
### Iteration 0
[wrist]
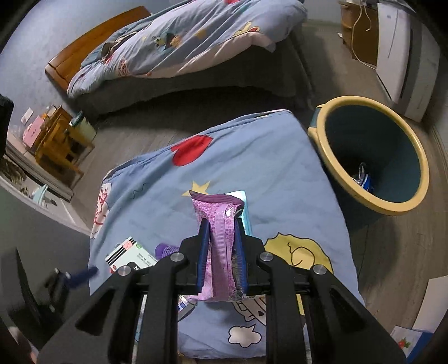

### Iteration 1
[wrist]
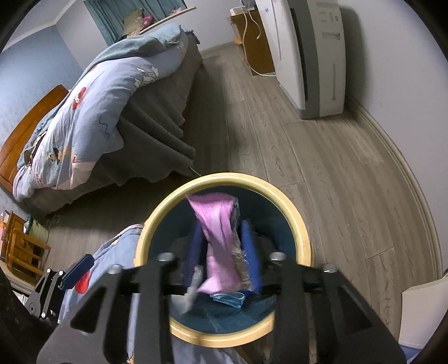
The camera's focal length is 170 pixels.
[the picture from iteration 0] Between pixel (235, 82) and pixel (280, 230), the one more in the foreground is pixel (280, 230).
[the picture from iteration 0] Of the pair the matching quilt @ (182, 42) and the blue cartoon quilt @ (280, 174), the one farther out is the matching quilt.
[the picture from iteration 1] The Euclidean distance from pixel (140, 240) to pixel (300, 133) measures sixty-six centimetres.
